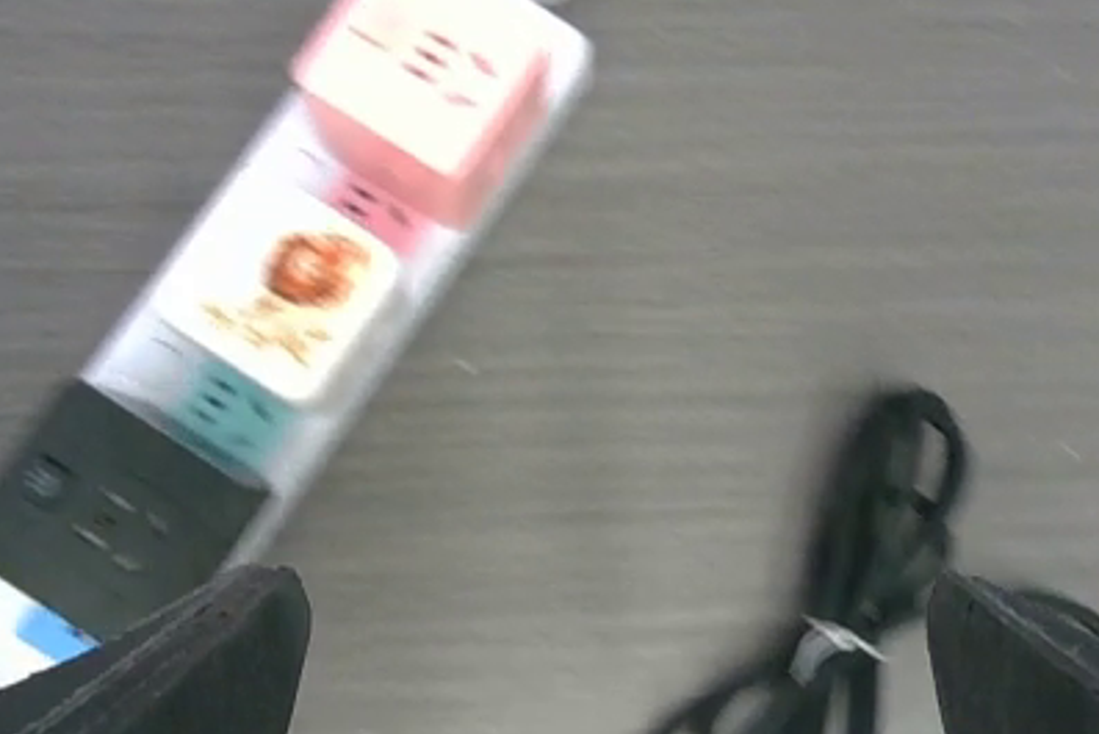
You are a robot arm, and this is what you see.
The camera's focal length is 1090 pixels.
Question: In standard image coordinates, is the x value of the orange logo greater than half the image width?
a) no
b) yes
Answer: a

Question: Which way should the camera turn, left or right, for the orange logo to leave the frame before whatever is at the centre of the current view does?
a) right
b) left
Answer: a

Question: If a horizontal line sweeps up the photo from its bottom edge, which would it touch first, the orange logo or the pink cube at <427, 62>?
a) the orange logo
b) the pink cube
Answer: a

